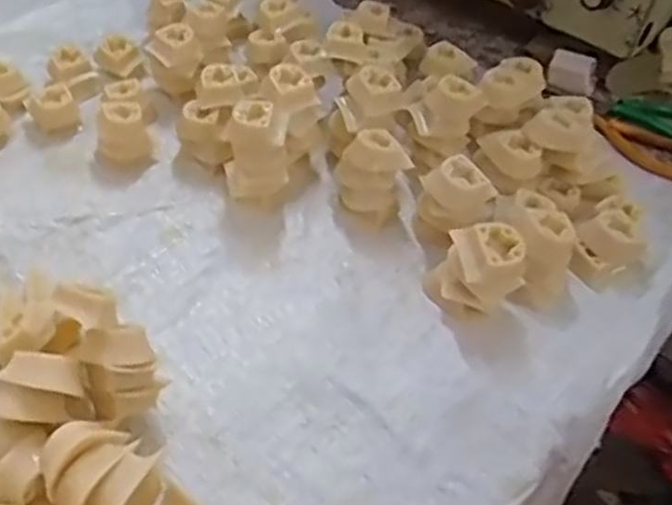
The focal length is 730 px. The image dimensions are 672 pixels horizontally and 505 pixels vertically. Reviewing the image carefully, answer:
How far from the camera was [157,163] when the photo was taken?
0.586m

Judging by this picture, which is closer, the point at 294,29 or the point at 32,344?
the point at 32,344

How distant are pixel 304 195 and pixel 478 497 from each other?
0.247 meters

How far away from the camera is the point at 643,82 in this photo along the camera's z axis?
2.507 ft

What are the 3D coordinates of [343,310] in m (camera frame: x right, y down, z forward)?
(0.002, 0.037, 0.518)

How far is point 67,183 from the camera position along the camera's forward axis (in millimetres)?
550

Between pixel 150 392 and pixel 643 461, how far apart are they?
44.02 inches

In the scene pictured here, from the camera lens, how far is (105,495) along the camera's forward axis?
0.353 metres

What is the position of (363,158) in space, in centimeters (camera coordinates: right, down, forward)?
(1.7, -7.1, 54.1)

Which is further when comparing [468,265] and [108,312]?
[468,265]

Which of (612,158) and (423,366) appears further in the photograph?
(612,158)

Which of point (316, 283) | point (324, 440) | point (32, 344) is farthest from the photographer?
point (316, 283)

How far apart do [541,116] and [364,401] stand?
0.281 metres

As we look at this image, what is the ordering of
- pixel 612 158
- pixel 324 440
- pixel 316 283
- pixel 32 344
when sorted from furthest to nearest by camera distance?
pixel 612 158 → pixel 316 283 → pixel 324 440 → pixel 32 344

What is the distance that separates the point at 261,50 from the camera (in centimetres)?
65.7

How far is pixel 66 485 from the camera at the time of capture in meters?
0.350

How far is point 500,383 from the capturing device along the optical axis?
0.496 m

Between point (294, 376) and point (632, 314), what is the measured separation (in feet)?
0.815

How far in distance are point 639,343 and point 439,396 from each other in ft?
0.496

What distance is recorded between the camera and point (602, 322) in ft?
1.809

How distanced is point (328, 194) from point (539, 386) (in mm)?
203

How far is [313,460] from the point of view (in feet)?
1.456

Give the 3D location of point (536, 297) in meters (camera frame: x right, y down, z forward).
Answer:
(0.133, 0.027, 0.541)
